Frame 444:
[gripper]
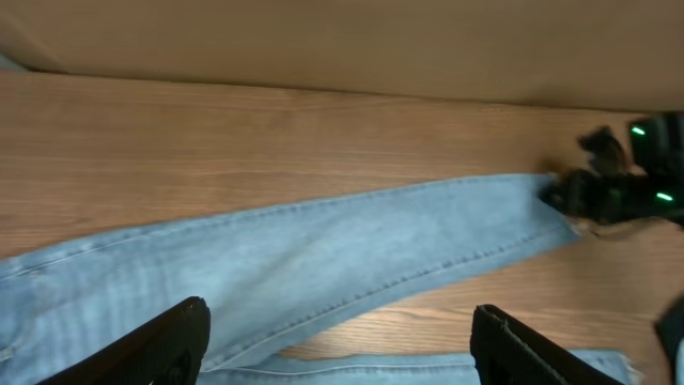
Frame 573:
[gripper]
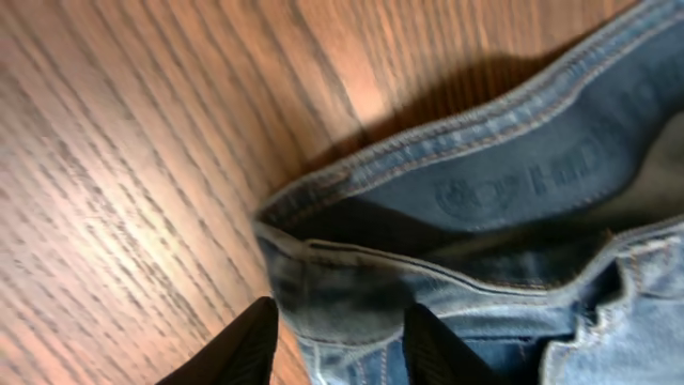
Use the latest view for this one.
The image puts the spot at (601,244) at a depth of 10.8cm.
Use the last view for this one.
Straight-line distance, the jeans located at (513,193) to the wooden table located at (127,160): 11.3cm.
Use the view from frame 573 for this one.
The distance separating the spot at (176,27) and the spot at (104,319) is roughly 9.2cm.
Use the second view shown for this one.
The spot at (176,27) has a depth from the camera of 8.7cm.
